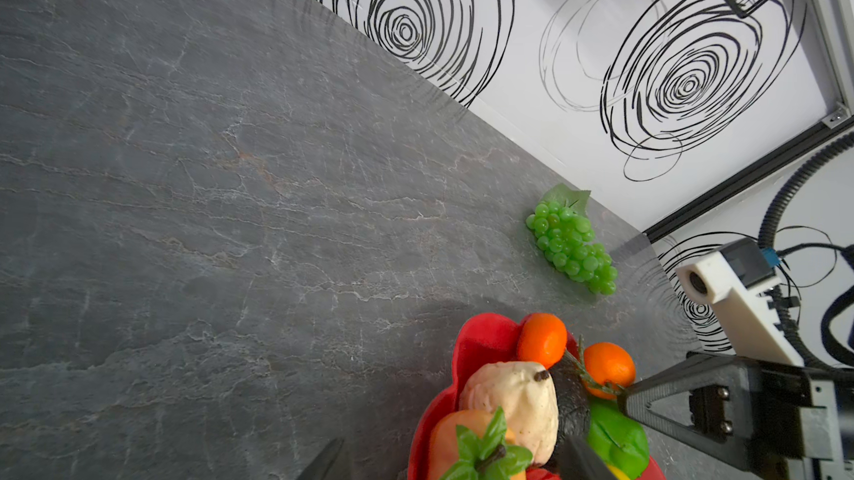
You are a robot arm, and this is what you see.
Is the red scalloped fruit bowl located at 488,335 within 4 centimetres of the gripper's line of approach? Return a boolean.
False

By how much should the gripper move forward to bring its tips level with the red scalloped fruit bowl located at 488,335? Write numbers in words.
Fourteen centimetres.

